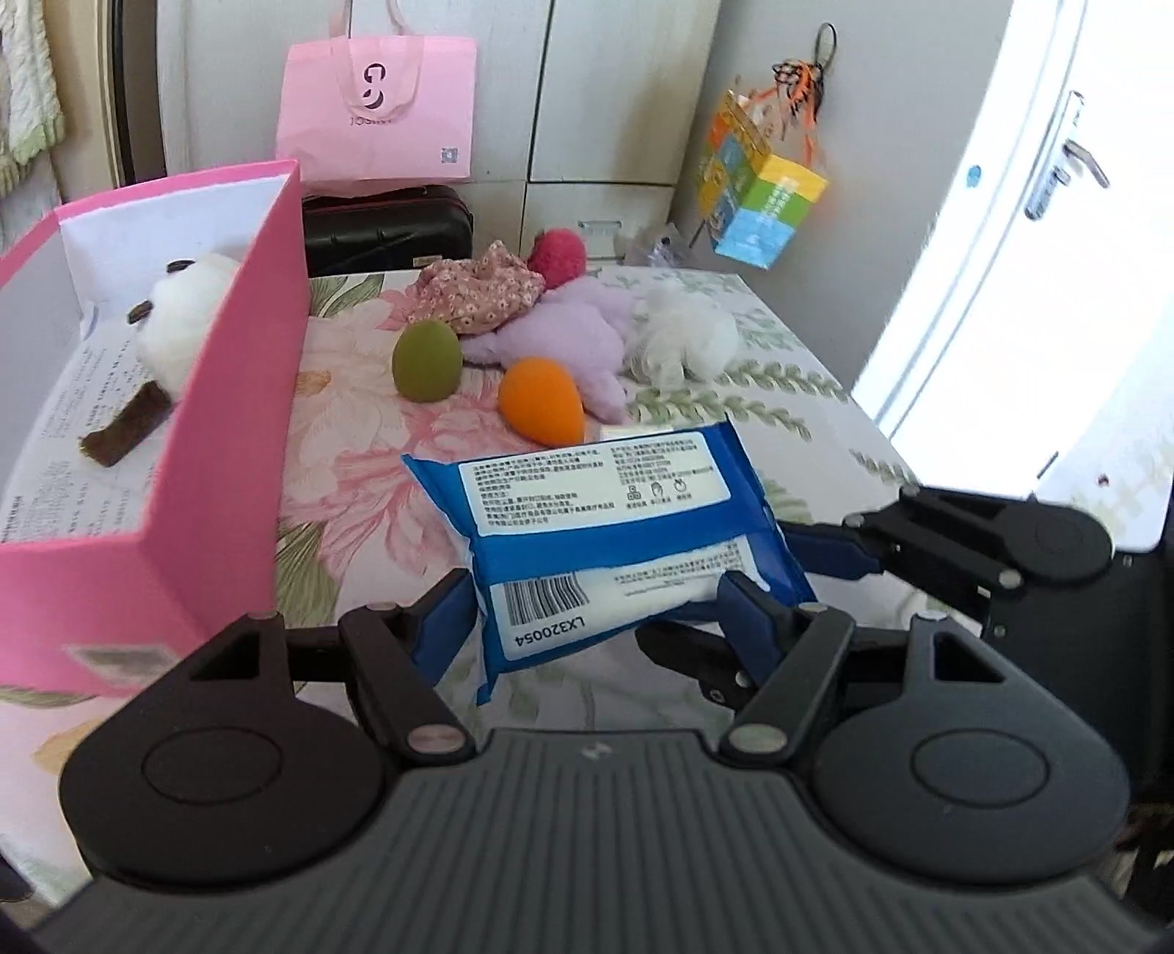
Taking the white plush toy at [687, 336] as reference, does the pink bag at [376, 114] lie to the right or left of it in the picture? left
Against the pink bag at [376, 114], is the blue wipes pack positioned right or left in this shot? right
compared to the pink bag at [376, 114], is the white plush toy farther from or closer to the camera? closer
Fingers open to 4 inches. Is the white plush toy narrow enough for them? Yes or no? yes
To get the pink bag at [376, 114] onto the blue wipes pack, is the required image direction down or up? down
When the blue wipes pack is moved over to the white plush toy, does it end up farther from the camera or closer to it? farther
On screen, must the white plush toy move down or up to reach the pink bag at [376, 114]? up
